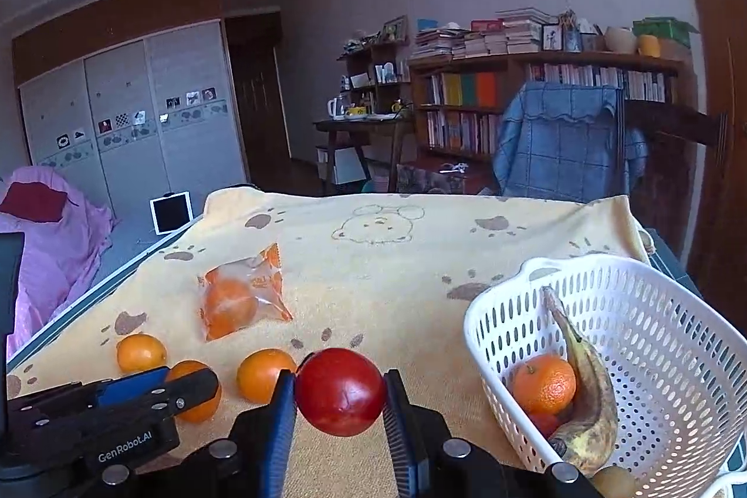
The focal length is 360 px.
Prompt: Which side of the banana, left or right from the camera's view, is nearer to the bagged orange at (240, 294) for a hand to reach in?
[1] right [2] left
Response: [2]

Prompt: Tapping the banana on its right side as the camera sees it: will that move the banana away from the bagged orange at (240, 294)?
[1] no [2] yes
Response: [1]

Prompt: Using a depth slice that isolates whichever of the banana and the bagged orange at (240, 294) is nearer, would the slice exclude the bagged orange at (240, 294)?
[1] no [2] yes
Response: [2]

Prompt: Would the banana need a longer hook than the bagged orange at (240, 294) to pull it in to the camera?
[1] no [2] yes
Response: [1]

